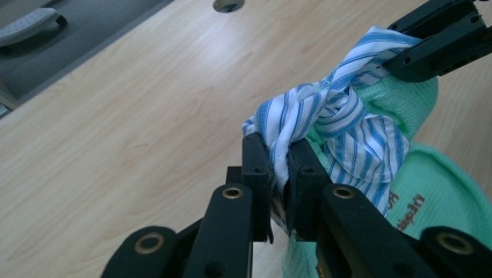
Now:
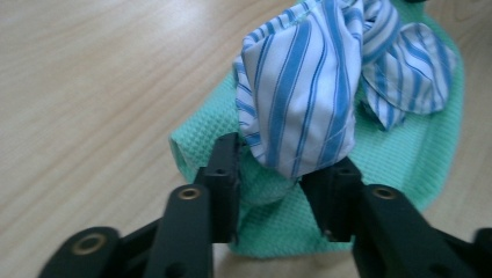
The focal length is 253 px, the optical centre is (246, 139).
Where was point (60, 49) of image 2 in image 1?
[186, 194]
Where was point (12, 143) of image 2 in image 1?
out of view
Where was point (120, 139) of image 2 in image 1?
out of view
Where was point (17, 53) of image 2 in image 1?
[158, 198]
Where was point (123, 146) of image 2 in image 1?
out of view
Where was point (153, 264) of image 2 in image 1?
on the gripper
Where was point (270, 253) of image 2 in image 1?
out of view
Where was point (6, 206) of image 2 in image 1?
out of view
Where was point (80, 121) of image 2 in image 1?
hidden
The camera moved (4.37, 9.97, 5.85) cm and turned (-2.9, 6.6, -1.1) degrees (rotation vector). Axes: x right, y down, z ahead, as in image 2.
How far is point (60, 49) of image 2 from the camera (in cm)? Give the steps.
In image 1: (186, 194)
Lens distortion: small
Without the rotation = (186, 194) rotated by (2.9, -6.6, 1.1) degrees = (154, 181)
Shift in y = 181 − 49 = 132 px
Pixels from centre = 181 − 139 = 42 px
Depth = (focal length × move down − pixels from centre × move ahead) ÷ shift = (253 × 9.97 − 42 × 5.85) ÷ 132 = (2522.41 − 245.7) ÷ 132 = 2276.71 ÷ 132 = 17.2 cm
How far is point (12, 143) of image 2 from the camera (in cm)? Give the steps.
In image 1: out of view, so can't triangulate
Depth by eye ≈ 13.8 cm
